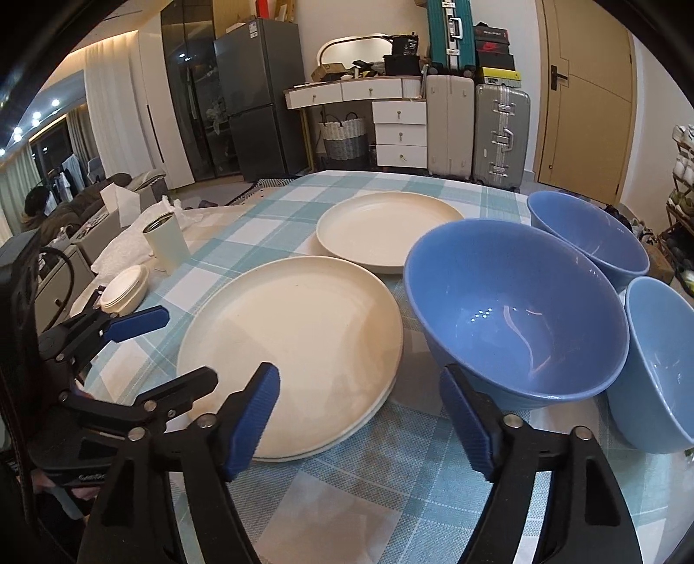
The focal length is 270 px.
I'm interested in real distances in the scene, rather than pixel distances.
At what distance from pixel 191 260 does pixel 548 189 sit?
106.71 inches

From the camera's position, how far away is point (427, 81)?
1.33 m

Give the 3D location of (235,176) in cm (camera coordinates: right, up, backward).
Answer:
(-140.2, 140.8, -252.9)

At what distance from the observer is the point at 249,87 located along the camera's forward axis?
64.90 inches

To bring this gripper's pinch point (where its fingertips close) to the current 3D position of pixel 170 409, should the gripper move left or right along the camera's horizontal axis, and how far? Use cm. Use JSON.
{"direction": "left", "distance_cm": 7.3}

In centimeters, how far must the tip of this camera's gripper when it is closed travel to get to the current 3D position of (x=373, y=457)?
9.2

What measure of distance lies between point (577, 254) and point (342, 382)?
0.24 metres

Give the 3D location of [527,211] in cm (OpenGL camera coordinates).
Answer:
(33.7, 18.1, -43.3)

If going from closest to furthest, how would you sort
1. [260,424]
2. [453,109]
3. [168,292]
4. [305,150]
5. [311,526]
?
[260,424]
[311,526]
[168,292]
[453,109]
[305,150]

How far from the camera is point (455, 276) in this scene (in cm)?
23.1

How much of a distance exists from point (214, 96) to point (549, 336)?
333.3 cm

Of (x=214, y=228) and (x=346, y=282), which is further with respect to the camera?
(x=214, y=228)

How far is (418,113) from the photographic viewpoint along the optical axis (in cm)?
153.7

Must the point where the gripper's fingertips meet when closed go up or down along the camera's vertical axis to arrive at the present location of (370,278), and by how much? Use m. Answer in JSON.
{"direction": "up", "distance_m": 0.059}

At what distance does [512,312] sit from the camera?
0.758ft

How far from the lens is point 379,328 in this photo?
0.24 m

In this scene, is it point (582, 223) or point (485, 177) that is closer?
point (582, 223)

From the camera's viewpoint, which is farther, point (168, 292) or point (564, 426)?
point (168, 292)

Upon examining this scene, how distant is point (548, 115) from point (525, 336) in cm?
268.4

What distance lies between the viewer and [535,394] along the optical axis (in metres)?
0.11

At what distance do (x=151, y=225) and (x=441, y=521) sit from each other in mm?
748

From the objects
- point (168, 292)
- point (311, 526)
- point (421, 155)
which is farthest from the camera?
point (421, 155)

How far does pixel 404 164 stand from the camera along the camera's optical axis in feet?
6.19

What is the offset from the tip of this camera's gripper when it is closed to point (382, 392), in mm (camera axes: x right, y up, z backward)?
(16, -31, -58)

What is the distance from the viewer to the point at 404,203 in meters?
0.44

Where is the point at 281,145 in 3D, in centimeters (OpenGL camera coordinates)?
(-69.9, 140.3, -202.3)

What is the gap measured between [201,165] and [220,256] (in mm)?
3315
